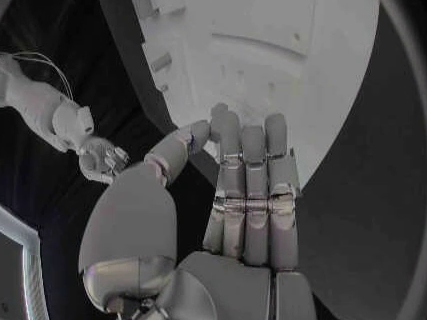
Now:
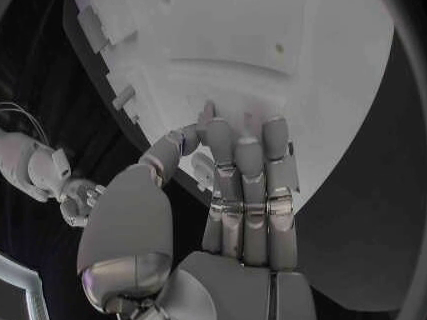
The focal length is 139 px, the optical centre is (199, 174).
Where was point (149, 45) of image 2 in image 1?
[194, 20]
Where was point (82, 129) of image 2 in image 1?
[102, 99]
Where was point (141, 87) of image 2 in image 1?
[178, 56]
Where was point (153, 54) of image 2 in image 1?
[196, 28]
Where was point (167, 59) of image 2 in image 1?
[208, 34]
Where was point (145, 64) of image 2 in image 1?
[186, 36]
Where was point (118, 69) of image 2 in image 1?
[158, 38]
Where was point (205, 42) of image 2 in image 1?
[244, 24]
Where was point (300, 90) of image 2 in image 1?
[310, 69]
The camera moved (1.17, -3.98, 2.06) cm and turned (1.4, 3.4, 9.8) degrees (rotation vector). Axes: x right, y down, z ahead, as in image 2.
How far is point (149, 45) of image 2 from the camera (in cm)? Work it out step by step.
Same point in image 1: (194, 20)
Lens distortion: too large to triangulate
Depth ≈ 11.4 cm
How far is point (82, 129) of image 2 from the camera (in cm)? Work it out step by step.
Same point in image 1: (102, 99)
Lens distortion: too large to triangulate
Depth ≈ 89.1 cm
